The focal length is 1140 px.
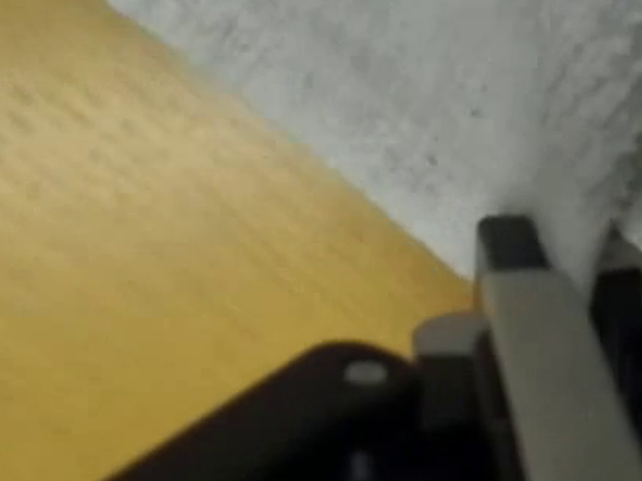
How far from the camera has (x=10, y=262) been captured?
22.1cm

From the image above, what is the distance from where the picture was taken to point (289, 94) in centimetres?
20.0

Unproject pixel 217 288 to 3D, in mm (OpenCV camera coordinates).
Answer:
(-20, 9, 223)

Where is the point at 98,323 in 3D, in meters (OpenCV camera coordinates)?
(-0.043, 0.016, 0.228)

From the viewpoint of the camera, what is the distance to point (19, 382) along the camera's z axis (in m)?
0.23

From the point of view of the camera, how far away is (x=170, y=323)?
22.7 cm

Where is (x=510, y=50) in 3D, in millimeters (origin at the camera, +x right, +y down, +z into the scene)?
(32, -32, 188)

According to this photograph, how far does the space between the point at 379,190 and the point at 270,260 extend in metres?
0.03

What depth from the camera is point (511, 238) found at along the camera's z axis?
16.1 cm

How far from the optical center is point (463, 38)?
0.622ft

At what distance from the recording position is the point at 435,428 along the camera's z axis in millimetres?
121

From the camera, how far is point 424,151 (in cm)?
20.3

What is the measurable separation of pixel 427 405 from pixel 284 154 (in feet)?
0.30

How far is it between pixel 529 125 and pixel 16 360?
113 millimetres

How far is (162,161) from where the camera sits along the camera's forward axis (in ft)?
0.69

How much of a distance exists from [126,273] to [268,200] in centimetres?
3.2

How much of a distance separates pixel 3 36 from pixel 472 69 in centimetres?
8.1
